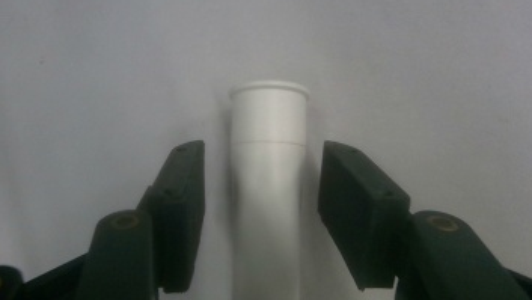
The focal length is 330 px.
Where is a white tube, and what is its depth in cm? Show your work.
Position in the image: (270, 101)
Edge pixels: (235, 202), (299, 202)
Size in the image = 299 - 235 = 64 px
Physical size: about 1.9 cm
Distance from the camera = focal length * physical size / size in the image = 330 * 1.9 / 64 = 9.8 cm
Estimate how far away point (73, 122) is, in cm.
12.8
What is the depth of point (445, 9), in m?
0.128
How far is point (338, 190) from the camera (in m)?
0.084
